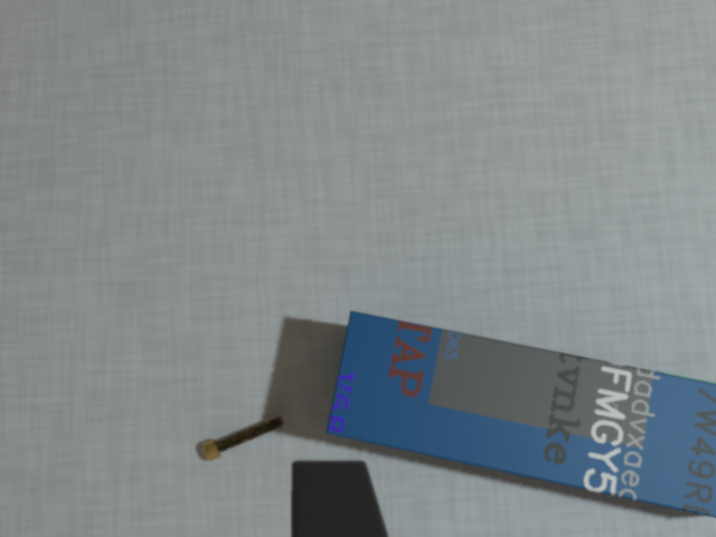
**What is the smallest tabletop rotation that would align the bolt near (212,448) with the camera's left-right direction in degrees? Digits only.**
23

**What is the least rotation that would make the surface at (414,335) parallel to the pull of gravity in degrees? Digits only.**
90

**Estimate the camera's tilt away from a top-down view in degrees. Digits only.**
11

